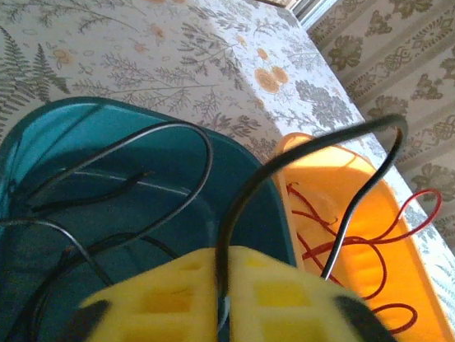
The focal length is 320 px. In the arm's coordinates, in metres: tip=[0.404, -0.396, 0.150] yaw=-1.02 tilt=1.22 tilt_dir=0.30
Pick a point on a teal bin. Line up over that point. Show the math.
Teal bin: pixel (25, 147)
Going straight down, the gripper lands at: (94, 331)
Offset right in the picture ≈ -0.065 m
Offset up in the picture ≈ 0.063 m
Picture right, in the arm's axes = (cos(yaw), sin(yaw)) = (cos(-1.02), sin(-1.02)) = (0.523, -0.852)
Picture up, in the arm's axes = (-sin(yaw), cos(yaw)) = (0.852, 0.523)
Move = offset right × picture right + offset up × picture up = -0.065 × (0.523, -0.852) + 0.063 × (0.852, 0.523) = (0.020, 0.088) m
New position = tip + move = (0.404, -0.396) + (0.020, 0.088) = (0.424, -0.308) m
Distance to move = √(0.020² + 0.088²) = 0.090 m
Lined up before the move (within 0.02 m)? 0.090 ≥ 0.02, so no
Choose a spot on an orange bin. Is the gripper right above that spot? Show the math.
Orange bin: pixel (337, 171)
Going straight down, the gripper lands at: (94, 331)
Offset right in the picture ≈ 0.194 m
Offset up in the picture ≈ 0.152 m
Picture right, in the arm's axes = (cos(yaw), sin(yaw)) = (cos(-1.02), sin(-1.02)) = (0.523, -0.852)
Picture up, in the arm's axes = (-sin(yaw), cos(yaw)) = (0.852, 0.523)
Move = offset right × picture right + offset up × picture up = 0.194 × (0.523, -0.852) + 0.152 × (0.852, 0.523) = (0.231, -0.086) m
New position = tip + move = (0.404, -0.396) + (0.231, -0.086) = (0.635, -0.482) m
Distance to move = √(0.231² + (-0.086)²) = 0.246 m
Lined up (within 0.02 m)? 0.246 ≥ 0.02, so no
